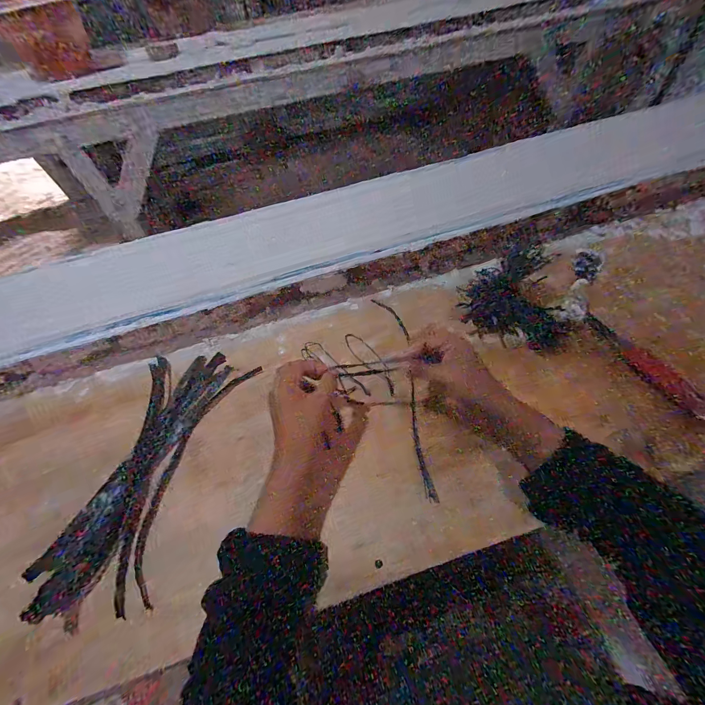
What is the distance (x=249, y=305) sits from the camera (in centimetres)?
52.4

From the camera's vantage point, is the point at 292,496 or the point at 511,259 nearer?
the point at 292,496

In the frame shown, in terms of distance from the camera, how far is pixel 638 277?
35.5 centimetres

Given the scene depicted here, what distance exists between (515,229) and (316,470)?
416 millimetres

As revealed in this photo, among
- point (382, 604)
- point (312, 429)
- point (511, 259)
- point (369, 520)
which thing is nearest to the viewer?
point (382, 604)

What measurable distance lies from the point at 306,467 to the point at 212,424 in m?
0.141

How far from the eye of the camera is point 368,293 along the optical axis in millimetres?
536

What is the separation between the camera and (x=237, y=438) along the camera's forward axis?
1.417 feet

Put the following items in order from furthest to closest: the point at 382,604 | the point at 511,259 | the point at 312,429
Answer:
the point at 511,259, the point at 312,429, the point at 382,604

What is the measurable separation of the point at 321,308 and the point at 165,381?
0.242m

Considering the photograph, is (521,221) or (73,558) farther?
(521,221)

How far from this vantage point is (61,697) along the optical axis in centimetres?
30.6

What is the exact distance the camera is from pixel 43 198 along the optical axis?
6.856 feet

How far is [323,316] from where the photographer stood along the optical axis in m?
0.525

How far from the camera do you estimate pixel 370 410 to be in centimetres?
44.4

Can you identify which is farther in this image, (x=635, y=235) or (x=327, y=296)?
(x=327, y=296)

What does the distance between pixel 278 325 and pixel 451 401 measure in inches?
10.59

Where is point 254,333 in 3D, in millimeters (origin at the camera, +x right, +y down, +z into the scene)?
(-147, -29, 509)

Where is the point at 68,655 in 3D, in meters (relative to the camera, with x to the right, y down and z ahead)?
(-0.269, 0.288, 0.322)

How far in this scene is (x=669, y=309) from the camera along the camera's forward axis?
326 mm

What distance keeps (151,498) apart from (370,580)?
263 mm

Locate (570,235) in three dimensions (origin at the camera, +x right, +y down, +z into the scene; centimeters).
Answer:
(26.9, -14.5, 41.8)

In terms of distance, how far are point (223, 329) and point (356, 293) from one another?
0.210 meters
